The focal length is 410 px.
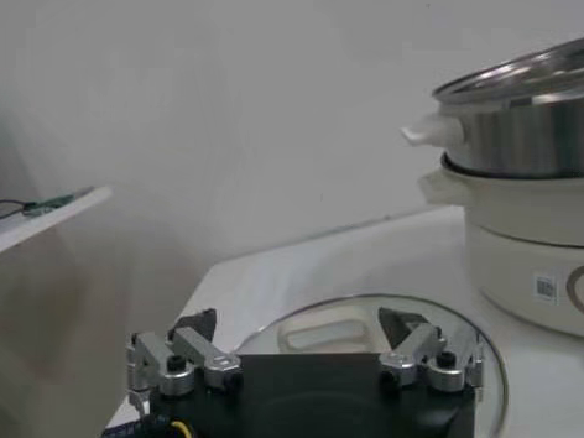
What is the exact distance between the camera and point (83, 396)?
952 mm

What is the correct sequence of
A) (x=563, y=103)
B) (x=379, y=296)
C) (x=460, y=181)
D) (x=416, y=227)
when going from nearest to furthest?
1. (x=563, y=103)
2. (x=460, y=181)
3. (x=379, y=296)
4. (x=416, y=227)

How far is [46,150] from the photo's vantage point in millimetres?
776

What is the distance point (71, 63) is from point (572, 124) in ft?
2.529

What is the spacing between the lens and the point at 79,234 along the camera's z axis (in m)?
0.821

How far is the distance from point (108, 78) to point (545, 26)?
724 millimetres

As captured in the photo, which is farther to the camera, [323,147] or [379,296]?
[323,147]

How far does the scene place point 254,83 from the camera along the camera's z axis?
69.8 cm

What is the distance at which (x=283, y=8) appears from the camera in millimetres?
657

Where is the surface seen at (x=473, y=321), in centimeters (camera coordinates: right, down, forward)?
(18.0, 10.1, 40.8)

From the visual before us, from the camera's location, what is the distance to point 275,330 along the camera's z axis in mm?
495

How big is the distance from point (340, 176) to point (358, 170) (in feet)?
0.105

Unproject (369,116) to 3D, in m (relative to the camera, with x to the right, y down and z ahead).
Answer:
(0.131, -0.173, 0.696)

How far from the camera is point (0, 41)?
724 mm

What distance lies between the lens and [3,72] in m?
0.741

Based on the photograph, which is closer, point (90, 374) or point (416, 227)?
point (416, 227)

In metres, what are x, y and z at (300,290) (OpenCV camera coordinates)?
(0.011, 0.101, 0.578)

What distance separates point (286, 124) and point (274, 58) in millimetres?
110

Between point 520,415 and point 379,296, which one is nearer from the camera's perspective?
point 520,415

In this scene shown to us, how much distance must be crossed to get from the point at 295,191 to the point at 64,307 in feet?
1.910

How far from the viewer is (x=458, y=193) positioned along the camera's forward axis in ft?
1.267

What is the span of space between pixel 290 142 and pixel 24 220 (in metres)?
0.428

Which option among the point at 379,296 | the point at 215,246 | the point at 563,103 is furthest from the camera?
the point at 215,246
